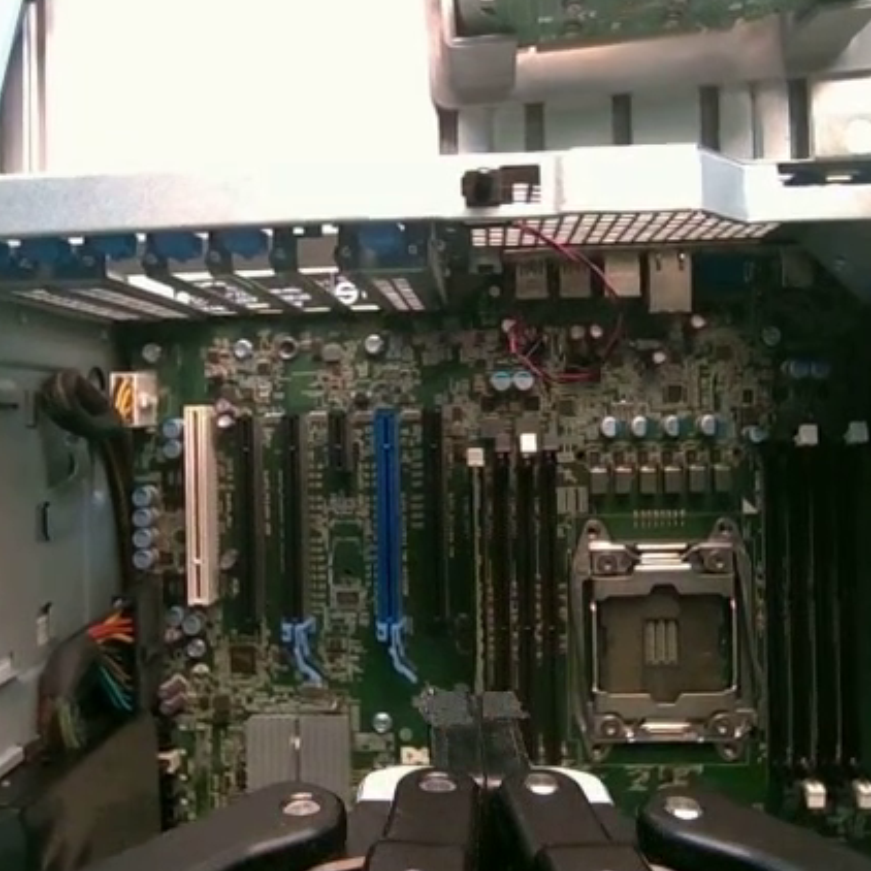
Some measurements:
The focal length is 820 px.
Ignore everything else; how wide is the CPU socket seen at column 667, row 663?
Around 3.0 in
